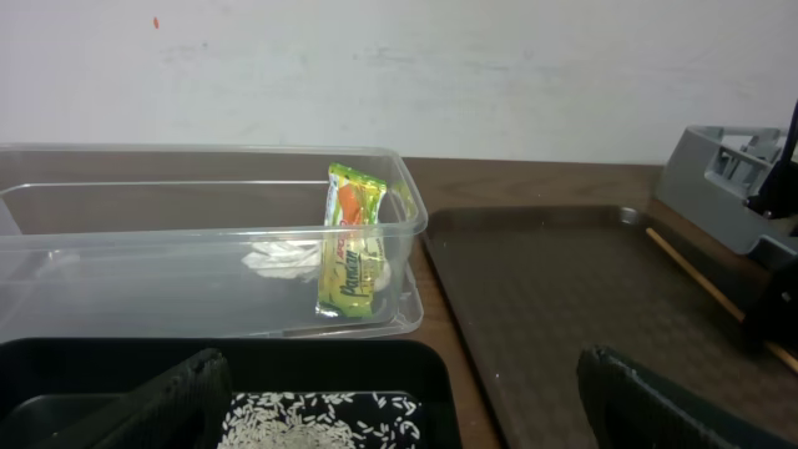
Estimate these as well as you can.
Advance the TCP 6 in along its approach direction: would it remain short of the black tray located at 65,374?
No
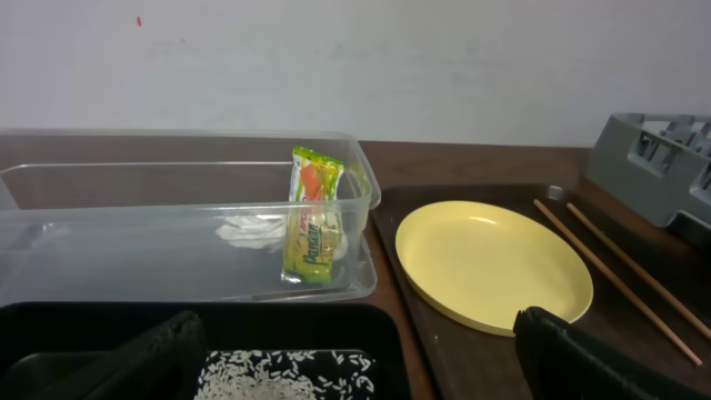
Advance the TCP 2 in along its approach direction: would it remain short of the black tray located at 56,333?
Yes
